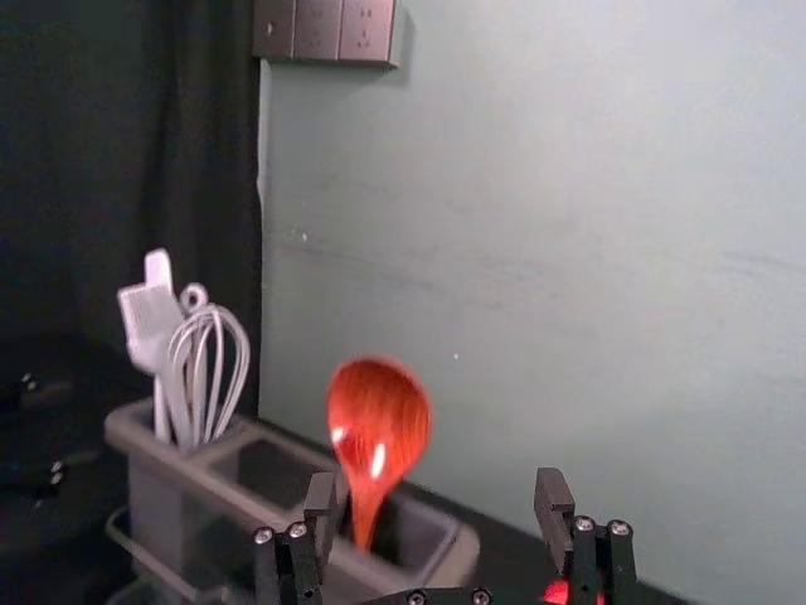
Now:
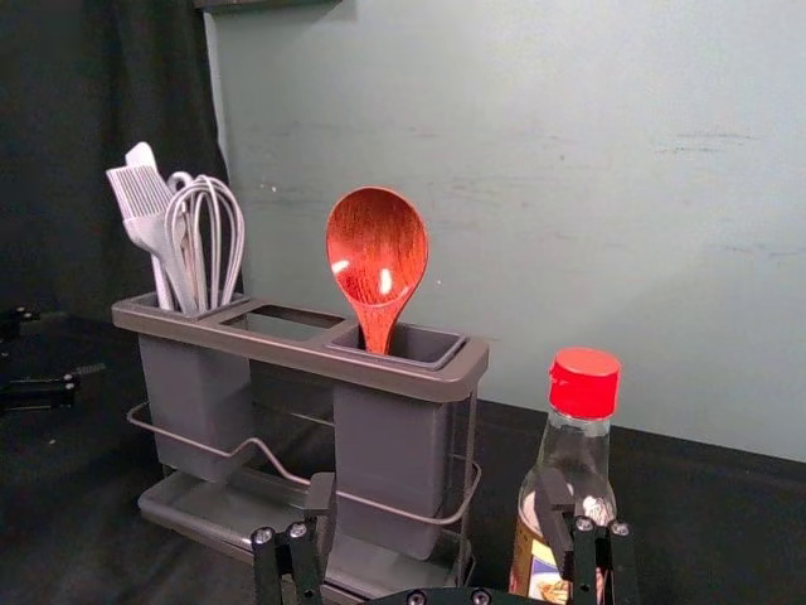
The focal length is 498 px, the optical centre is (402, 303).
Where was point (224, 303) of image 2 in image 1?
[219, 432]
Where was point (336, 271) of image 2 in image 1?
[334, 433]
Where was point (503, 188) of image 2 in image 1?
[533, 275]
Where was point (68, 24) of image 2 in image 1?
[129, 64]
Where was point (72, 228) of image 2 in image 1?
[102, 255]
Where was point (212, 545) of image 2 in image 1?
out of view
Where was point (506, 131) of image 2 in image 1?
[544, 220]
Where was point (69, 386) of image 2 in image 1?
[56, 478]
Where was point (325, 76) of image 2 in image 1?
[370, 136]
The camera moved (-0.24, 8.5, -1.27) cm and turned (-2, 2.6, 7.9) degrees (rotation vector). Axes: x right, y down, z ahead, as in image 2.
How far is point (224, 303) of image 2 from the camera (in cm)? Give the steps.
In image 1: (219, 432)
Lens distortion: small
Without the rotation = (219, 432) rotated by (2, -2.6, -7.9) degrees = (213, 441)
Disparity in y = 441 - 303 = 138 px
Pixels from centre = 441 - 303 = 138 px
Depth = (focal length * move down - pixels from centre * move ahead) / disparity = (498 * 8.5 - 138 * (-1.27)) / 138 = (4233 - (-175.26)) / 138 = 4408.26 / 138 = 31.9 cm
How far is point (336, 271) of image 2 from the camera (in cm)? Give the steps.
In image 1: (334, 433)
Lens distortion: small
Without the rotation = (334, 433) rotated by (2, -2.6, -7.9) degrees = (329, 425)
Disparity in y = 425 - 271 = 154 px
Pixels from centre = 425 - 303 = 122 px
Depth = (focal length * move down - pixels from centre * move ahead) / disparity = (498 * 8.5 - 122 * (-1.27)) / 154 = (4233 - (-154.94)) / 154 = 4387.94 / 154 = 28.5 cm
